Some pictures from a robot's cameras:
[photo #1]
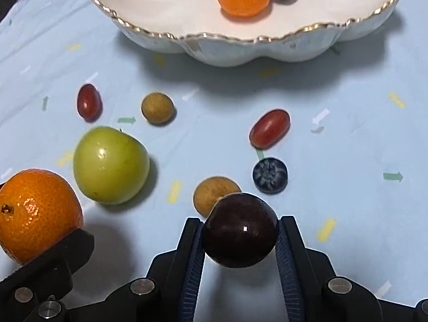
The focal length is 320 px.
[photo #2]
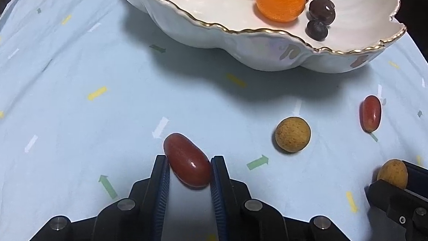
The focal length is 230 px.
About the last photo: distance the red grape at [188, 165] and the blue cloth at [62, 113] 3.9 in.
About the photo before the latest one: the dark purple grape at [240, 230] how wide 1.0 in.
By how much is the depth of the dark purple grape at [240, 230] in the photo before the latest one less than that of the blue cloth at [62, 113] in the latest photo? 1.6 in.
